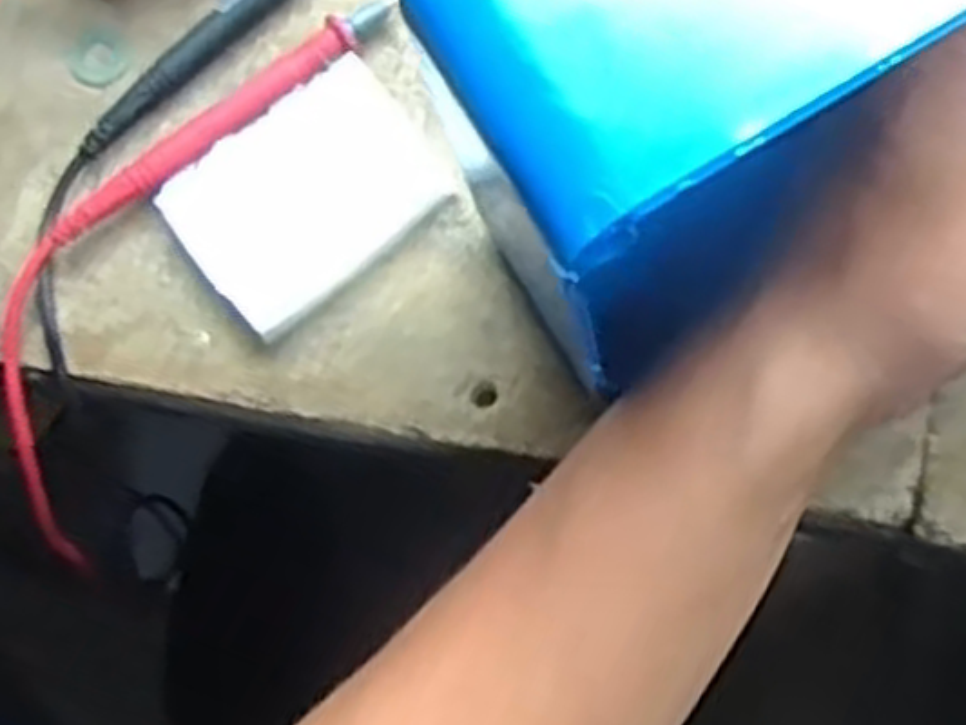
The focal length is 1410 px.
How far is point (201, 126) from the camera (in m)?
0.401
